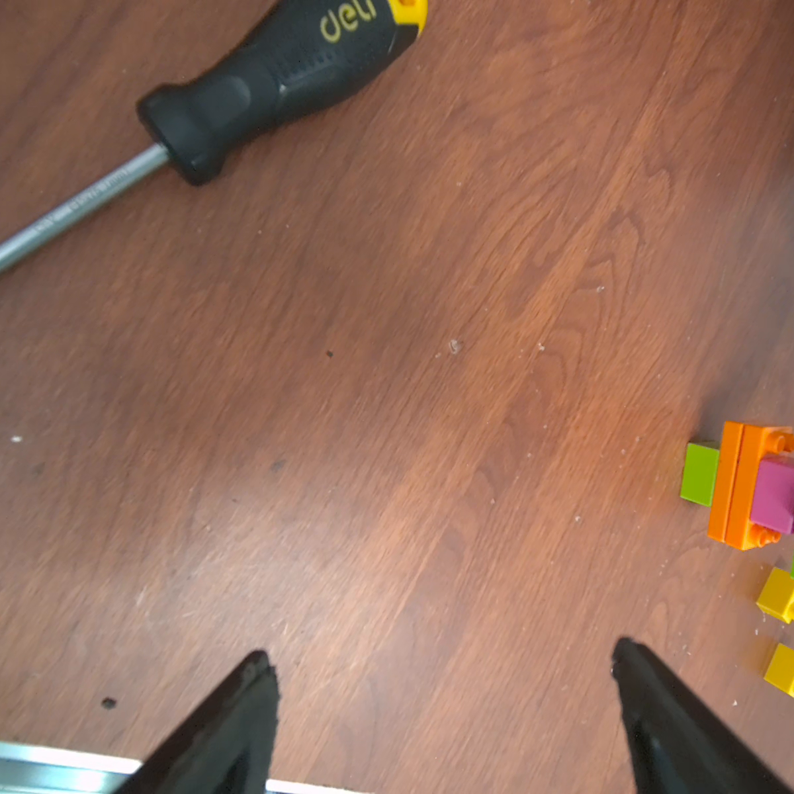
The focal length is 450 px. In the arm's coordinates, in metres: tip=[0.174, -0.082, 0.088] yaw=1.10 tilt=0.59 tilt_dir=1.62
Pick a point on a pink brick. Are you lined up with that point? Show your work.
Pink brick: at (781, 472)
Where the gripper would land: (338, 508)
Error right in the image ≈ 0.222 m
Error up in the image ≈ -0.010 m (as if seen from straight overhead; perspective puts the point's pixel above the landing spot)
Image right, in the arm's axes = (cos(yaw), sin(yaw)) = (cos(1.10), sin(1.10)) = (0.454, 0.891)
Image up, in the arm's axes = (-sin(yaw), cos(yaw)) = (-0.891, 0.454)
Move = error right · image right + error up · image up = 0.222 · (0.454, 0.891) + (-0.010) · (-0.891, 0.454) = (0.110, 0.193) m
New position = tip + move = (0.174, -0.082) + (0.110, 0.193) = (0.284, 0.111) m
Length of the move = √(0.110² + 0.193²) = 0.222 m
Lined up (within 0.02 m)? 0.222 ≥ 0.02, so no
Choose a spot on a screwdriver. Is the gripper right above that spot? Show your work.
Screwdriver: at (317, 47)
Where the gripper would land: (338, 508)
Error right in the image ≈ -0.006 m
Error up in the image ≈ 0.134 m
Image right, in the arm's axes = (cos(yaw), sin(yaw)) = (cos(1.10), sin(1.10)) = (0.454, 0.891)
Image up, in the arm's axes = (-sin(yaw), cos(yaw)) = (-0.891, 0.454)
Move = error right · image right + error up · image up = -0.006 · (0.454, 0.891) + 0.134 · (-0.891, 0.454) = (-0.122, 0.055) m
New position = tip + move = (0.174, -0.082) + (-0.122, 0.055) = (0.052, -0.027) m
Length of the move = √((-0.122)² + 0.055²) = 0.134 m
Lined up (within 0.02 m)? 0.134 ≥ 0.02, so no
